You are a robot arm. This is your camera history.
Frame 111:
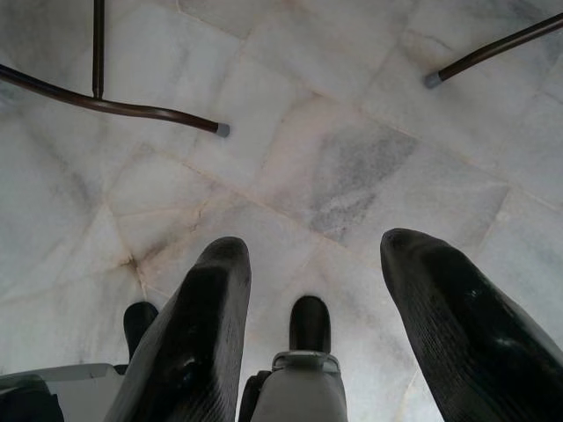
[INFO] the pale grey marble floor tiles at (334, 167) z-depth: 0.69 m.
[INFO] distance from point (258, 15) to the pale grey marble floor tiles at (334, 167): 0.38 m.
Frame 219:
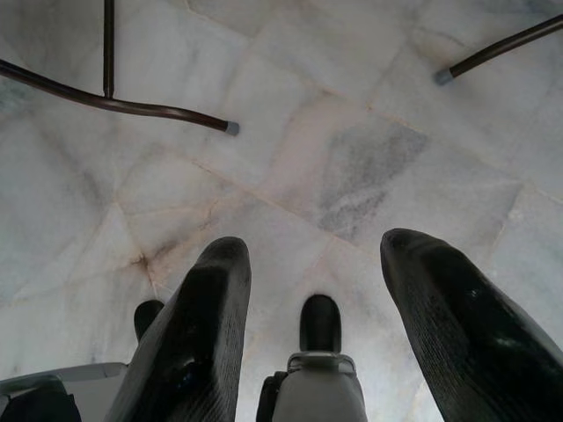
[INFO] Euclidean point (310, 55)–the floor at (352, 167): 0.26 m.
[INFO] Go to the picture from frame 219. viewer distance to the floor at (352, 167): 0.69 m.
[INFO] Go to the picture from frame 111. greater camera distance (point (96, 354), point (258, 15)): Point (258, 15).
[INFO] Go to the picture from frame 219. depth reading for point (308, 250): 0.67 m.
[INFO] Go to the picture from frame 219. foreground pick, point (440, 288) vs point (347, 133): Point (440, 288).
